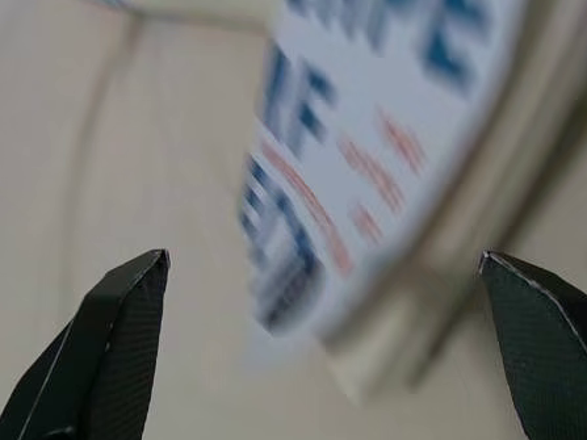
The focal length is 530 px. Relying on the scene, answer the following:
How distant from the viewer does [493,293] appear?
0.108 meters

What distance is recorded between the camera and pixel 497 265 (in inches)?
4.15

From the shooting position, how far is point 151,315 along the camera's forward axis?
98mm

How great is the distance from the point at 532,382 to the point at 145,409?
6.5 centimetres

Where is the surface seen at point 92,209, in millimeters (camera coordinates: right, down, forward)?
(-154, -8, 406)

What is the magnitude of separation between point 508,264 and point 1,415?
8.6 centimetres

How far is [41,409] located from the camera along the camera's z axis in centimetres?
6.8

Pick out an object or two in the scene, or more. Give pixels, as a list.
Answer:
- book (389,88)

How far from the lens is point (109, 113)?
1.465 feet

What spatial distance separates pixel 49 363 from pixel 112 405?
0.011 metres

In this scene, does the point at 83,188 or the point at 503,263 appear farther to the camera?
the point at 83,188

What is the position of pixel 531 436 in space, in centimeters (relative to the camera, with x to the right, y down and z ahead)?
(4.0, 3.6, 9.1)

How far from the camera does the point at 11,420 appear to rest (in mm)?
67

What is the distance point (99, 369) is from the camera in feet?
0.242

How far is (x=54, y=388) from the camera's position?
70mm

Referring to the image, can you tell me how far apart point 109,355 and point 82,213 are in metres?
0.371
